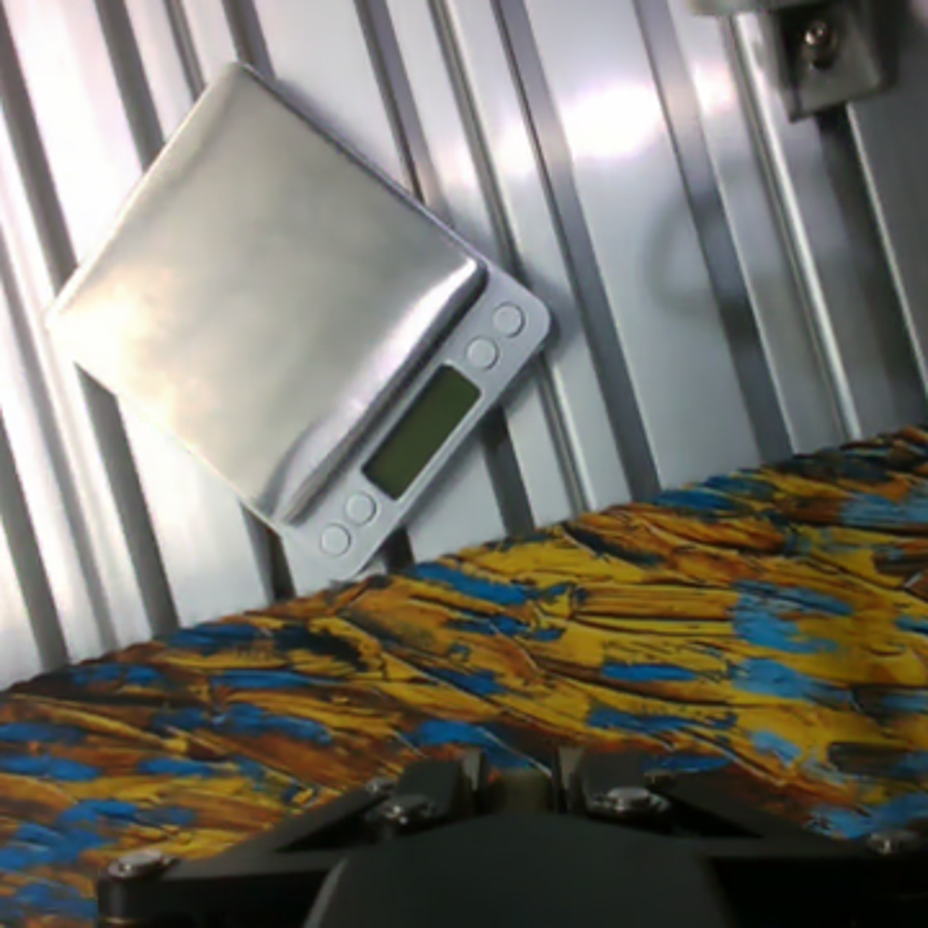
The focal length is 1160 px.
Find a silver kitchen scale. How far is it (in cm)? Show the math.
Location: (287, 318)
Opposite edges: (130, 199), (450, 455)
Apparent span = √((450 - 130)² + (455 - 199)²) = 410 px
Actual span ≈ 12.2 cm
Distance = focal length × actual span / apparent span = 1160 × 12.2 / 410 = 34.5 cm
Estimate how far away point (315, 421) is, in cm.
34.3
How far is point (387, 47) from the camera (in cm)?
35.0
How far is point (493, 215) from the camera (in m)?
0.347
